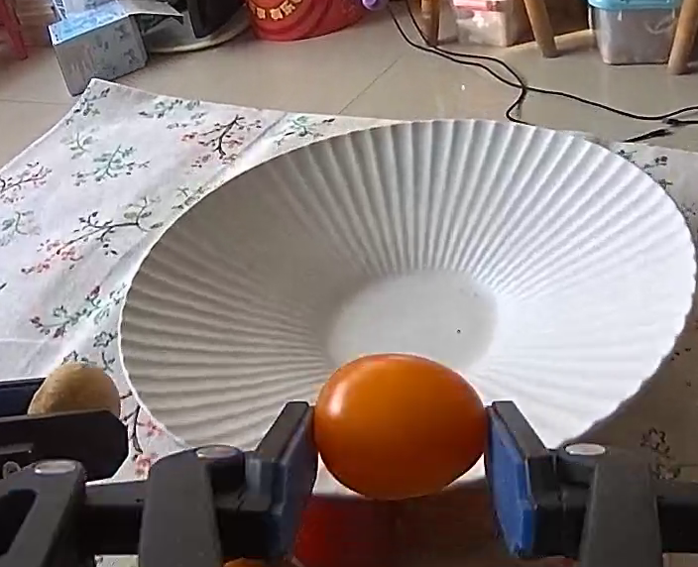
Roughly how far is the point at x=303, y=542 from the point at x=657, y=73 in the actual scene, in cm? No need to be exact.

108 cm

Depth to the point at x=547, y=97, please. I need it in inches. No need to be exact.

42 in

